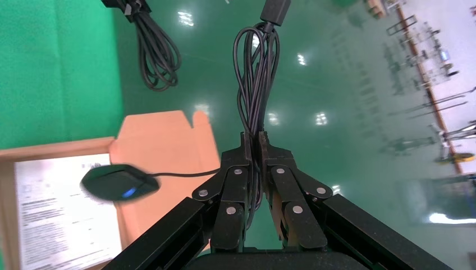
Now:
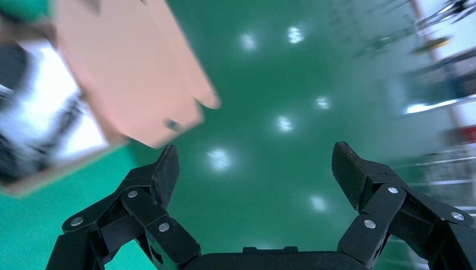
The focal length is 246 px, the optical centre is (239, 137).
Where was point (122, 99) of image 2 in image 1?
[150, 216]
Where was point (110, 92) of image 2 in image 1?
[143, 208]
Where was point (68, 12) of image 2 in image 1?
[130, 132]
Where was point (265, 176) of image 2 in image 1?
out of view
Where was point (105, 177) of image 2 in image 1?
out of view
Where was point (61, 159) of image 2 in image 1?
[77, 265]
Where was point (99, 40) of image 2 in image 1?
[147, 158]
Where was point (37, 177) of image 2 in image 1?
out of view
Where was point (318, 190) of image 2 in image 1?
out of view
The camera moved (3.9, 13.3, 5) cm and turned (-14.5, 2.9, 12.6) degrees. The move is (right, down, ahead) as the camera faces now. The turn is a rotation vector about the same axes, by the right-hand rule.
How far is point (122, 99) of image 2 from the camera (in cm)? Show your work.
Same point in image 1: (150, 216)
Lens distortion: small
With the camera's turn undone = (150, 216) rotated by (14.5, -2.9, -12.6) degrees = (153, 170)
Disparity in y = 170 - 99 = 71 px
Pixels from centre = 170 - 137 = 33 px
Depth = (focal length · move down - pixels from centre · move ahead) / disparity = (246 · 13.3 - 33 · 5) / 71 = (3271.8 - 165) / 71 = 3106.8 / 71 = 43.8 cm
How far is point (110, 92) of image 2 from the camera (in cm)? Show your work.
Same point in image 1: (143, 208)
Lens distortion: small
With the camera's turn undone = (143, 208) rotated by (14.5, -2.9, -12.6) degrees = (144, 165)
Disparity in y = 165 - 92 = 73 px
Pixels from centre = 165 - 137 = 28 px
Depth = (focal length · move down - pixels from centre · move ahead) / disparity = (246 · 13.3 - 28 · 5) / 73 = (3271.8 - 140) / 73 = 3131.8 / 73 = 42.9 cm
